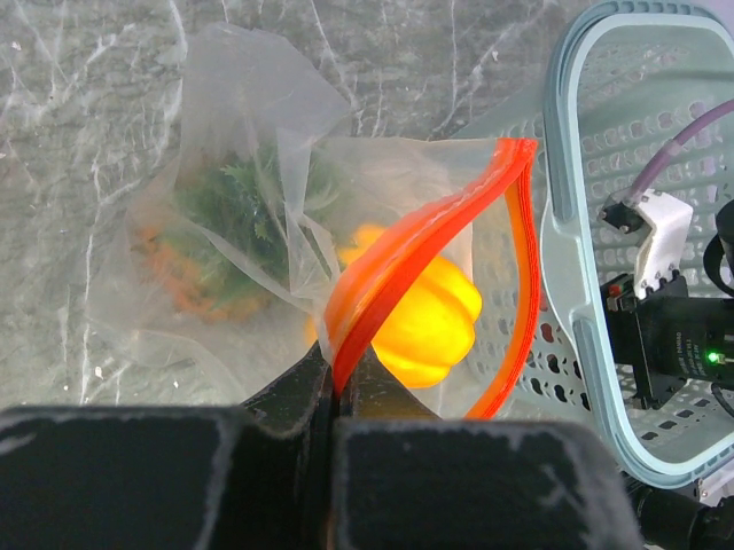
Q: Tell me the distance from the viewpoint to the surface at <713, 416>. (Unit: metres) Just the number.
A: 0.330
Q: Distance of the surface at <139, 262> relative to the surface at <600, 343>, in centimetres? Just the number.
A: 29.6
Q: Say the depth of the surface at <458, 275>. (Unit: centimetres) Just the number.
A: 23.1
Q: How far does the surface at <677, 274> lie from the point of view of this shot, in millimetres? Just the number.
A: 329
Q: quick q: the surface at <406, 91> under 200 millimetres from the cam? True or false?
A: False.
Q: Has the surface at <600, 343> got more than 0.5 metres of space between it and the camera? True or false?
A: False.
